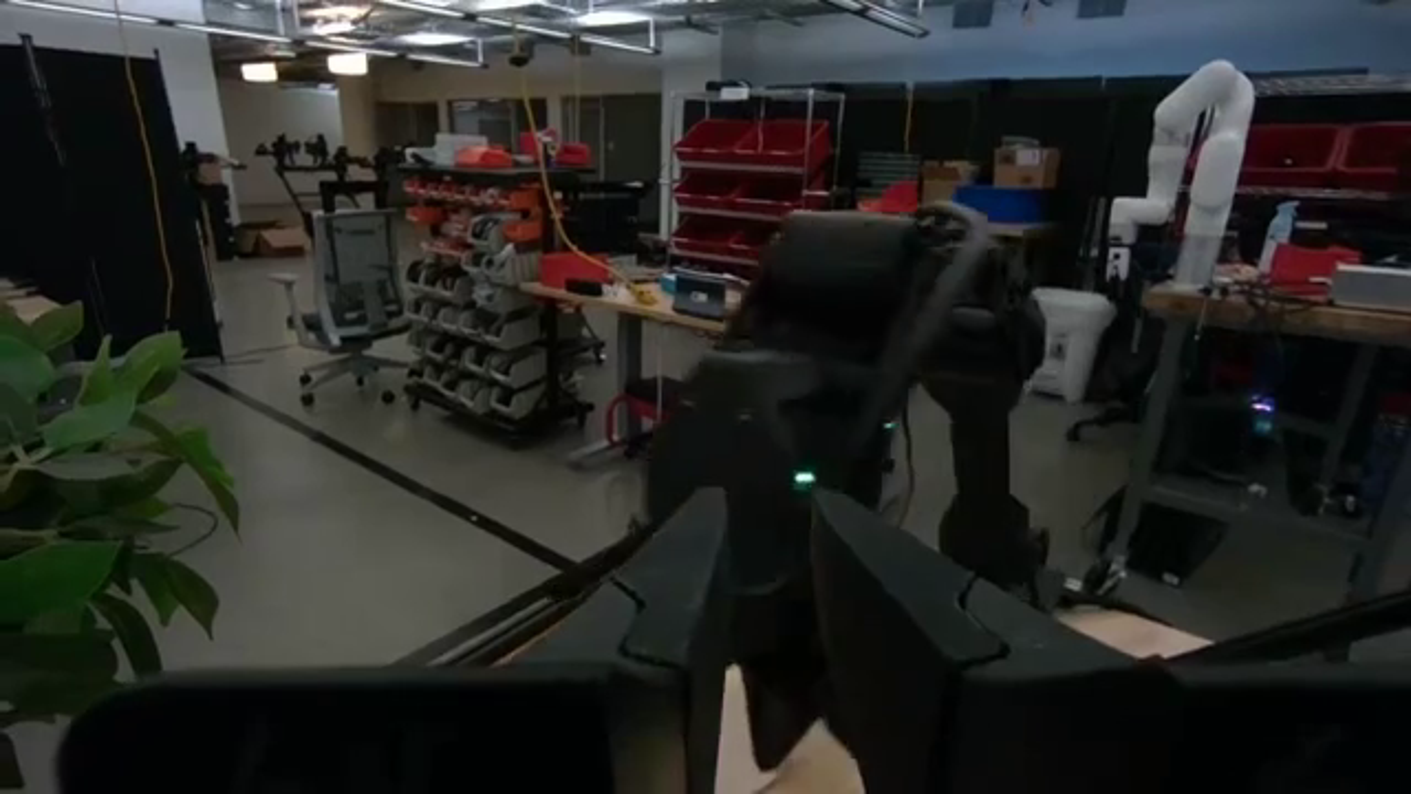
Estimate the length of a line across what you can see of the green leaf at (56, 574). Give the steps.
Physical size ≈ 2.1 cm
Opposite edges: (46, 545), (67, 606)
Size in the image = √((67 − 46)² + (606 − 545)²) = 65 px
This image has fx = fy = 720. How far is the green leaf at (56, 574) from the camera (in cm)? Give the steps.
Depth = focal length × physical size / size in the image = 720 × 2.1 / 65 = 23.3 cm
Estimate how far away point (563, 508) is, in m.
2.794
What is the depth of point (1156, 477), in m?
2.268
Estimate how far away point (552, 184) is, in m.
3.046
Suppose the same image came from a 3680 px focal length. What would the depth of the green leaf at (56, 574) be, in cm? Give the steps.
Depth = focal length × physical size / size in the image = 3680 × 2.1 / 65 = 118.9 cm
